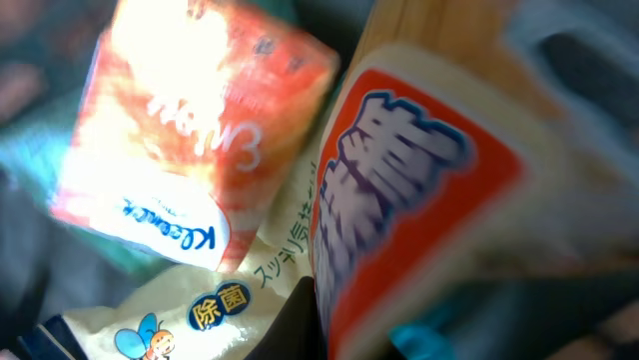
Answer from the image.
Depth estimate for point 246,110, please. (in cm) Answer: Roughly 11.3 cm
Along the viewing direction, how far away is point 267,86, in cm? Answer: Roughly 11.4 cm
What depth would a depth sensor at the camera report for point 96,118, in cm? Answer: Roughly 10.6 cm
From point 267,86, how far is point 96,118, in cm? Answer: Roughly 5.7 cm
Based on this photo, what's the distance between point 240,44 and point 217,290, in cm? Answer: Roughly 9.7 cm
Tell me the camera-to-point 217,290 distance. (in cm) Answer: Roughly 13.4 cm
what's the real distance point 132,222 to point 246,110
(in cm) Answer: Roughly 5.8 cm
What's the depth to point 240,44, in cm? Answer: Roughly 11.1 cm
